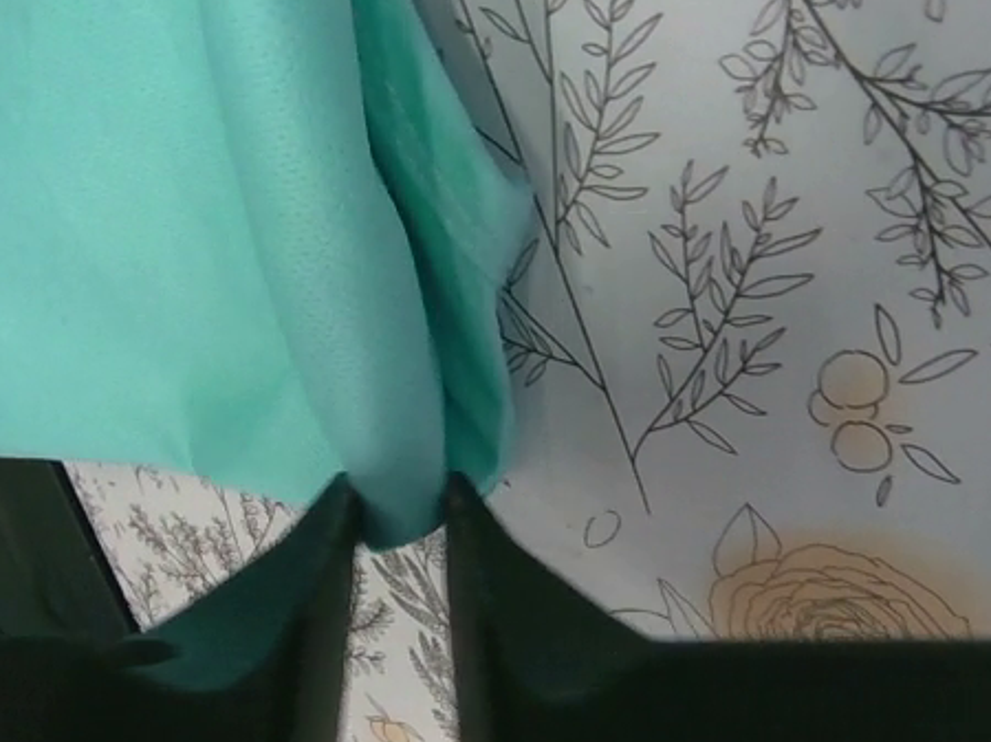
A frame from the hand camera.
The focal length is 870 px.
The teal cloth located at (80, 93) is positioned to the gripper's left.
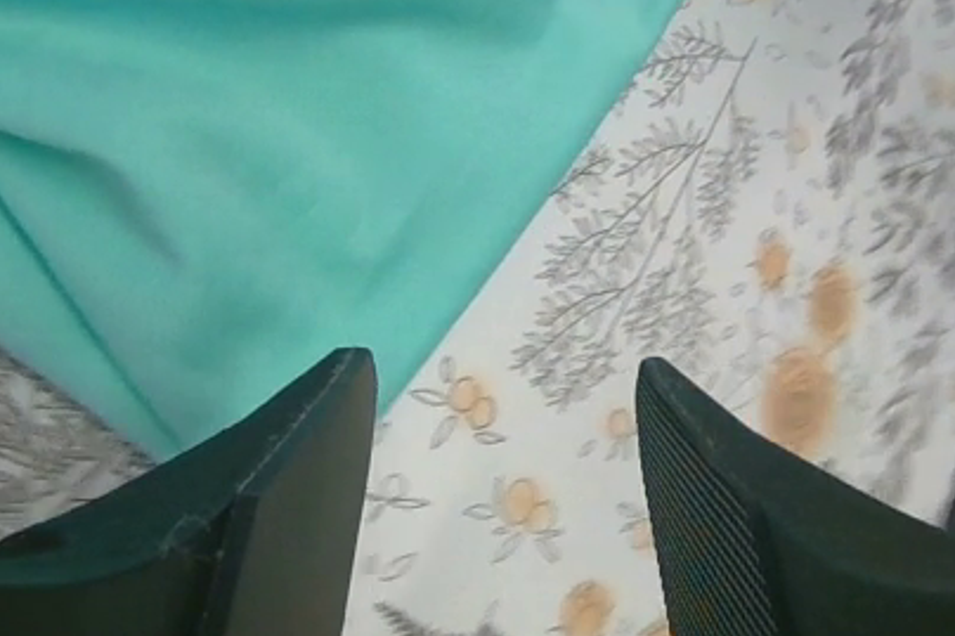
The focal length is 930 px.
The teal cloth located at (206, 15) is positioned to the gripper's left.
